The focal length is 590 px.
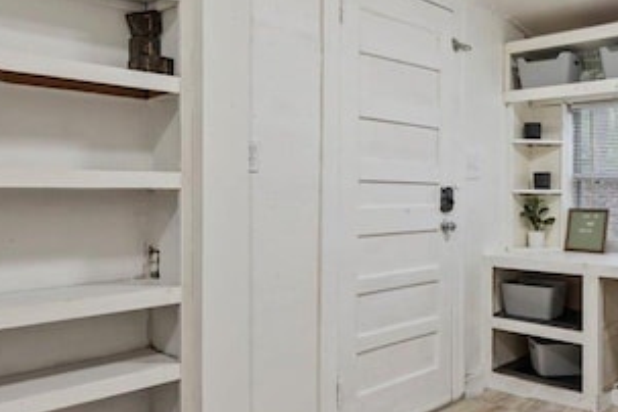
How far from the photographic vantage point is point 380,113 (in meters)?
2.85

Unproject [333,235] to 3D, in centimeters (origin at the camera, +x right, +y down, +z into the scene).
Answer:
(13, 13, 266)

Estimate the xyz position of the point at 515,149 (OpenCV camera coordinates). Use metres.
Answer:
(1.33, -0.36, 3.60)

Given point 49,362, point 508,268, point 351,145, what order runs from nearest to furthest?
point 49,362 → point 351,145 → point 508,268

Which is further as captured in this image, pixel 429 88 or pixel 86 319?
pixel 429 88

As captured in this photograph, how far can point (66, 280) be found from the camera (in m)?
2.32

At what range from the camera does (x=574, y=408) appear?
9.81 feet

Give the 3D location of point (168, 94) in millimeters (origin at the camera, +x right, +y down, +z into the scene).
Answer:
(-488, -412, 2314)

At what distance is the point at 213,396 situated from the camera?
2.25 metres

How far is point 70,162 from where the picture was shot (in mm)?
2299

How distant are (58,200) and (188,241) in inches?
18.0

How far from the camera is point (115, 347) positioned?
2.43 meters

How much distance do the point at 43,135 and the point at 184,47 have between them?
1.81 feet

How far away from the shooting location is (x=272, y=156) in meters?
2.47

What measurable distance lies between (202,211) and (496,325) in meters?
2.02

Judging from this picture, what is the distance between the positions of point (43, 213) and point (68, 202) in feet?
0.27

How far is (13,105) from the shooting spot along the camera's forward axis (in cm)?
220

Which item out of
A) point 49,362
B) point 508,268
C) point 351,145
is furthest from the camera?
point 508,268

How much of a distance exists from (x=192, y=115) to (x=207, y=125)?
83 mm

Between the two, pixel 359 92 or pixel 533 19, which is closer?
pixel 359 92

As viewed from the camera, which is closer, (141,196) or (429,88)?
(141,196)

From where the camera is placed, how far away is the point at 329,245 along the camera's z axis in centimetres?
264

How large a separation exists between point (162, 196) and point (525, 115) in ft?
7.81
